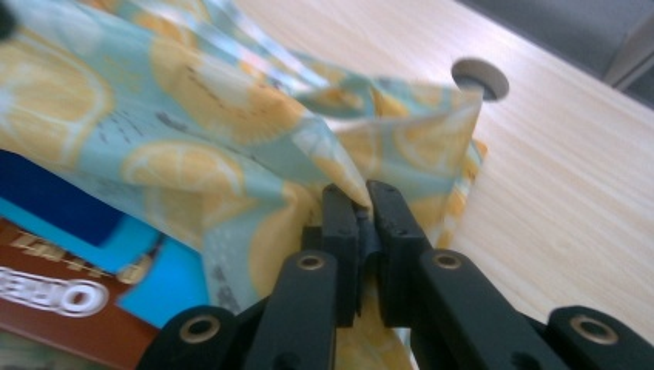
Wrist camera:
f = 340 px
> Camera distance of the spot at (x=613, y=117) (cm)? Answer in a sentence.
The z-distance from the camera to the spot at (x=613, y=117) is 28.1cm.
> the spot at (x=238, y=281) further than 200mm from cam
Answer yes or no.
no
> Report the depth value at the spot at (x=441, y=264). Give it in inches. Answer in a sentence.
In this image, the depth of the spot at (x=441, y=264) is roughly 2.7in.
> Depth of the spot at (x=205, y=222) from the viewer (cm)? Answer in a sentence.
The spot at (x=205, y=222) has a depth from the camera of 10.8cm.
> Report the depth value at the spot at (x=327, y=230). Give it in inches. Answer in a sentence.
The estimated depth of the spot at (x=327, y=230) from the camera is 3.1in.
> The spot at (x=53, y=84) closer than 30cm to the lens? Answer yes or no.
yes
